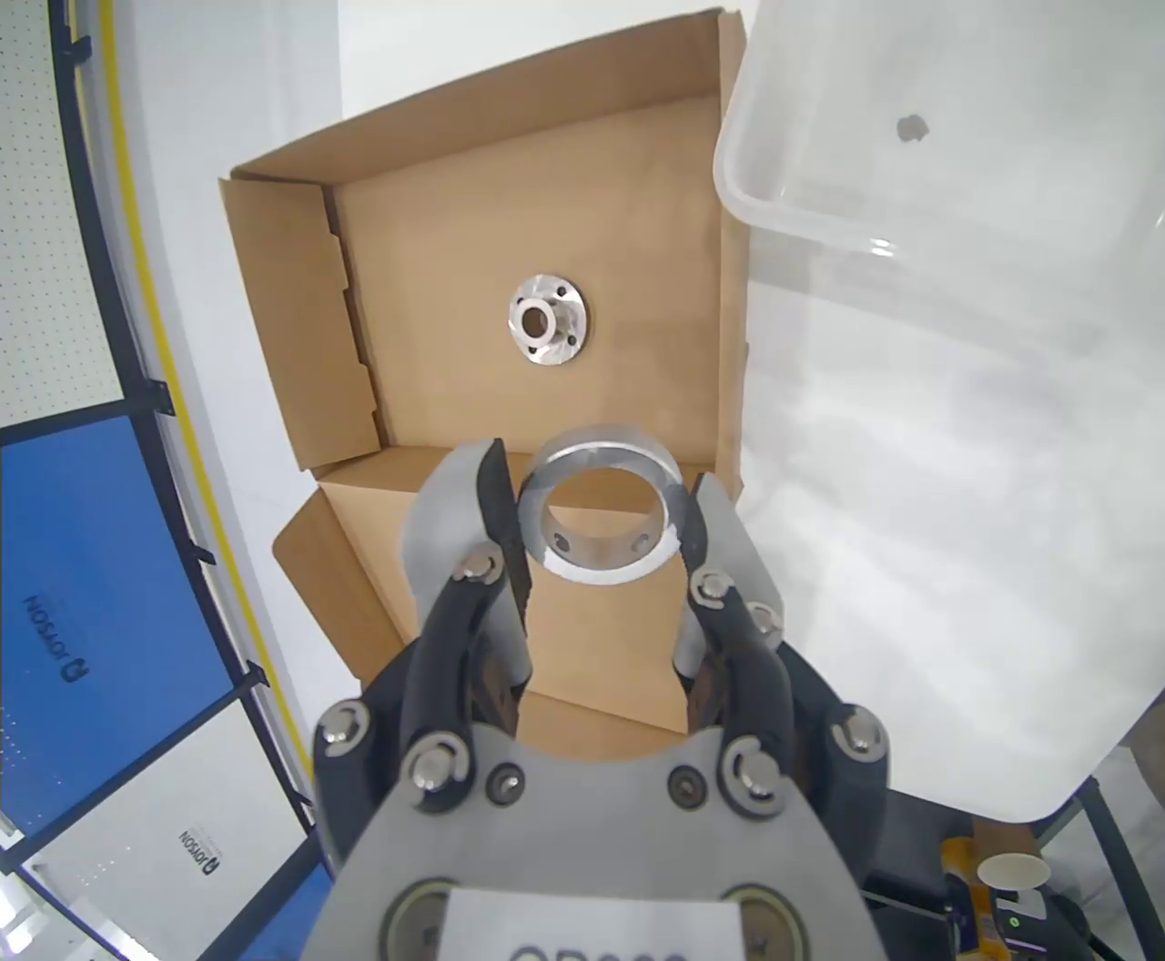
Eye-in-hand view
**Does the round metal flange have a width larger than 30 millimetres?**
Yep.

